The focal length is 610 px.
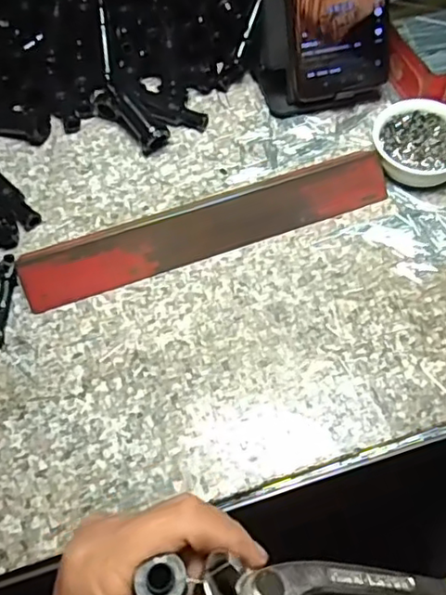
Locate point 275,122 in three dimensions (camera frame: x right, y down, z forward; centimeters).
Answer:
(4.3, -14.3, 48.7)

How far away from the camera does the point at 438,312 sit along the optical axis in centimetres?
39.1

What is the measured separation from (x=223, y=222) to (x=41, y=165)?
0.158m

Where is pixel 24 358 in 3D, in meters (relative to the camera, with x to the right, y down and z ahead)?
(-0.124, 0.038, 0.396)

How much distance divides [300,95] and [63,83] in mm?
197

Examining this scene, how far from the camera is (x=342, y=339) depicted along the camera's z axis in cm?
38.7

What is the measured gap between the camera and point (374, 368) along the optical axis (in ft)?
1.230

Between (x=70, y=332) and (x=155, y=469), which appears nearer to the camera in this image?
(x=155, y=469)

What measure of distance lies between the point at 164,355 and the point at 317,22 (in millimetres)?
268

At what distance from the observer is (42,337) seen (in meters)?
0.403

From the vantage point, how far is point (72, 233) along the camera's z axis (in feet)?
1.456

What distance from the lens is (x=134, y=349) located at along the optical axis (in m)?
0.393

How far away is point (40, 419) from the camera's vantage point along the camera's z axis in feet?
1.233

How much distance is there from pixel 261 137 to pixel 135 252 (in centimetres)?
14.7

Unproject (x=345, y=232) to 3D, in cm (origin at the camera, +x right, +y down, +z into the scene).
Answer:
(8.8, -4.7, 42.8)

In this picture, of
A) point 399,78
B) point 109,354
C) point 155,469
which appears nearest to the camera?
point 155,469

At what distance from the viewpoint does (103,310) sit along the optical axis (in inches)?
16.11

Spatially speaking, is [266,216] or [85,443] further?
[266,216]

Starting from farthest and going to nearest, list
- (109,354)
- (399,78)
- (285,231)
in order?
(399,78) → (285,231) → (109,354)

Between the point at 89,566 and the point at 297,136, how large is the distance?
35.4 centimetres

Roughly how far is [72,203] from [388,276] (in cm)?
23.6

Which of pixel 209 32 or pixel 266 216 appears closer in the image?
pixel 266 216

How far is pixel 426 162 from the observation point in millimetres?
435
